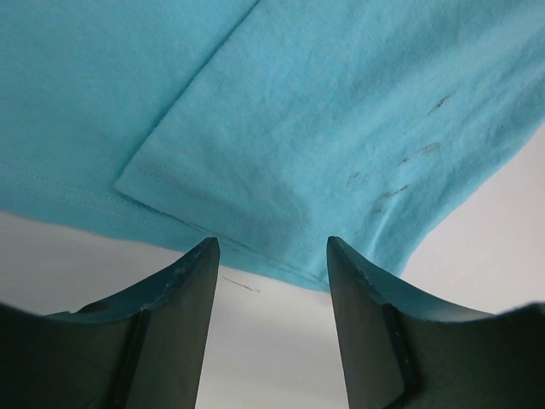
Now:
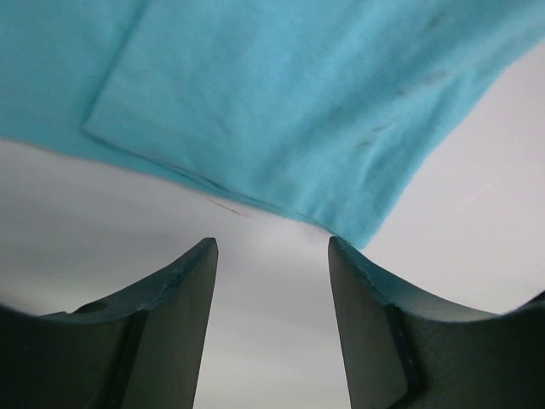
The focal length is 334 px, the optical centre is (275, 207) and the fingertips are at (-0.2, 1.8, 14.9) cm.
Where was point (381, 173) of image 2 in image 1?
[390, 241]
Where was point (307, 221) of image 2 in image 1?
[320, 286]
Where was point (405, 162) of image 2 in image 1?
[415, 233]
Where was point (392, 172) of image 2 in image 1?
[401, 241]
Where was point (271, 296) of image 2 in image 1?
[277, 360]
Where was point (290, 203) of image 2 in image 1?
[306, 262]
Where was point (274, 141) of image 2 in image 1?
[296, 205]
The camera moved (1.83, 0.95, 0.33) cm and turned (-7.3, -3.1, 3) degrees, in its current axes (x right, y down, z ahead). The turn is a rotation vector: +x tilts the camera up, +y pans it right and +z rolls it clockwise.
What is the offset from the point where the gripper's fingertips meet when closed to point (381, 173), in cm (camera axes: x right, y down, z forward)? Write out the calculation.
Match in image 1: (390, 241)
Lens distortion: small
Without the rotation = (390, 241) rotated by (7.3, 3.1, -3) degrees = (411, 192)
Disparity in x = 411 - 381 = 30 px
Pixels from centre = 411 - 275 = 136 px
Depth = (focal length * move right - pixels from centre * move ahead) / disparity = (334 * 1.83 - 136 * 0.33) / 30 = (611.22 - 44.88) / 30 = 566.34 / 30 = 18.9 cm
Right of the camera = (x - centre x) * depth / focal length = (381 - 275) * 18.9 / 334 = 6.0 cm
Down from the camera = (y - centre y) * depth / focal length = (173 - 207) * 18.9 / 334 = -1.9 cm
From the fingertips = (right, down, depth) - fingertips = (6.0, -1.9, 18.9) - (-0.2, 1.8, 14.9) = (6.2, -3.7, 4.0) cm
Would the fingertips close on that exact spot? no
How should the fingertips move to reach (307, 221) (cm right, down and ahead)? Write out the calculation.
Match in image 1: (320, 286)
Lens distortion: small
Without the rotation = (320, 286) rotated by (7.3, 3.1, -3) degrees = (340, 240)
Disparity in x = 340 - 307 = 33 px
Pixels from centre = 340 - 275 = 65 px
Depth = (focal length * move right - pixels from centre * move ahead) / disparity = (334 * 1.83 - 65 * 0.33) / 33 = (611.22 - 21.45) / 33 = 589.77 / 33 = 17.9 cm
Right of the camera = (x - centre x) * depth / focal length = (307 - 275) * 17.9 / 334 = 1.7 cm
Down from the camera = (y - centre y) * depth / focal length = (221 - 207) * 17.9 / 334 = 0.8 cm
From the fingertips = (right, down, depth) - fingertips = (1.7, 0.8, 17.9) - (-0.2, 1.8, 14.9) = (1.9, -1.0, 3.0) cm
Would the fingertips close on that exact spot? no
